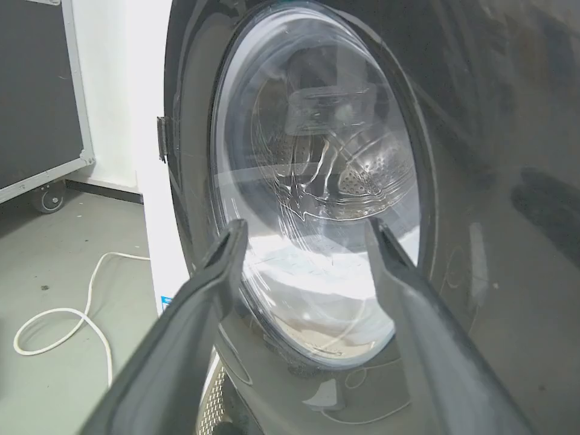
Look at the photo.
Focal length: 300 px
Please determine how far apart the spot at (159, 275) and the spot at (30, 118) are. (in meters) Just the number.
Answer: 0.751
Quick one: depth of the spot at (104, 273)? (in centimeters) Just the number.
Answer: 85.1
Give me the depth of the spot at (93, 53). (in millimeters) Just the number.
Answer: 960
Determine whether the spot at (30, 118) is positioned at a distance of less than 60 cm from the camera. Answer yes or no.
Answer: no
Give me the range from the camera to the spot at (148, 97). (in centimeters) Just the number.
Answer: 42.0
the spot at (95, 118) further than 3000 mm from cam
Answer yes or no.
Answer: no
